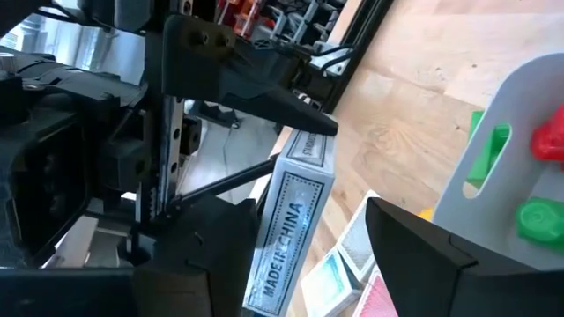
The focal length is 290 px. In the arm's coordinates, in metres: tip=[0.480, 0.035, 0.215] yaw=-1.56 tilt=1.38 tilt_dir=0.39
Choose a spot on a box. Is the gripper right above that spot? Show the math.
Box: pixel (291, 221)
Where the gripper would land: right of the picture
Offset right in the picture ~ 0.003 m
Offset up in the picture ~ -0.010 m
Picture right, in the arm's axes = (cos(yaw), sin(yaw)) = (cos(-1.56), sin(-1.56)) = (0.011, -1.000)
Picture up, in the arm's axes = (-sin(yaw), cos(yaw)) = (1.000, 0.011)
Move = offset right * picture right + offset up * picture up = 0.003 * (0.011, -1.000) + (-0.010) * (1.000, 0.011) = (-0.010, -0.003) m
Target = tip + move = (0.480, 0.035) + (-0.010, -0.003) = (0.470, 0.032) m
Distance to move = sqrt((-0.010)**2 + (-0.003)**2) = 0.010 m
Lined up (within 0.02 m)? 0.010 < 0.02, so yes
